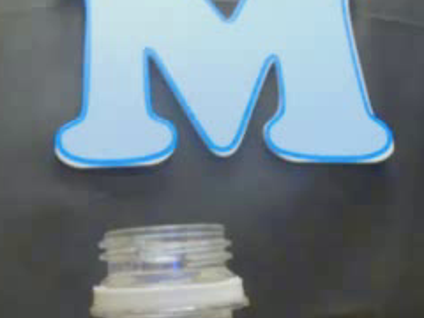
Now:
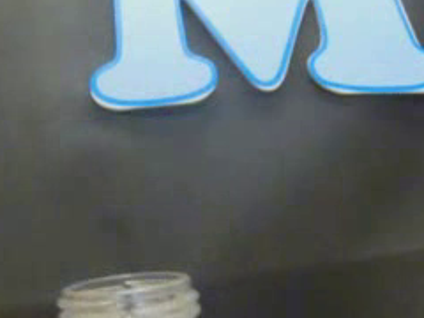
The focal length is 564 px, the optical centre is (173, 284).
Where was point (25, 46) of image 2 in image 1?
out of view
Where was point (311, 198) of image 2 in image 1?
[253, 260]
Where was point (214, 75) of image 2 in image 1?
[174, 137]
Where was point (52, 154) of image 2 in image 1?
[13, 206]
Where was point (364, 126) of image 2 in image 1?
[311, 193]
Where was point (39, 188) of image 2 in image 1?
out of view
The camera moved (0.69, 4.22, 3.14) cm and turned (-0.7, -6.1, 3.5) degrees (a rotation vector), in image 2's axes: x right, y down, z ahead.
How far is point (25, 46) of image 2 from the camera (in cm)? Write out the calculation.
Same point in image 1: out of view, so can't triangulate
Depth by eye ≈ 40.1 cm
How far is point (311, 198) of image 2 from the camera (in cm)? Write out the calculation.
Same point in image 1: (253, 260)
Lens distortion: too large to triangulate
Depth by eye ≈ 42.9 cm
